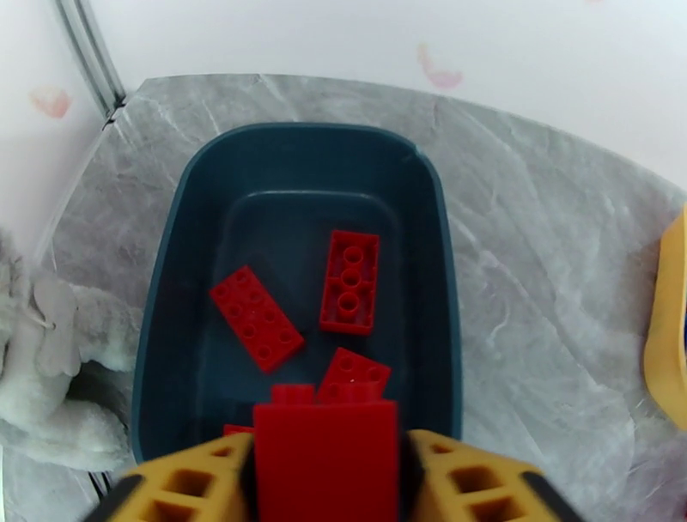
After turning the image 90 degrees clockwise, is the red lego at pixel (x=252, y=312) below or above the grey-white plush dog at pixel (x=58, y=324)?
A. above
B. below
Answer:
B
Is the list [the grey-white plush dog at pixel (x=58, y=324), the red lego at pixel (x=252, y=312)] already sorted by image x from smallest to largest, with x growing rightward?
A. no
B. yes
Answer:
B
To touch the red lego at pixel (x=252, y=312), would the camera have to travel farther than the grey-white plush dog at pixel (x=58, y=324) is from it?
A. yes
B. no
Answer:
A
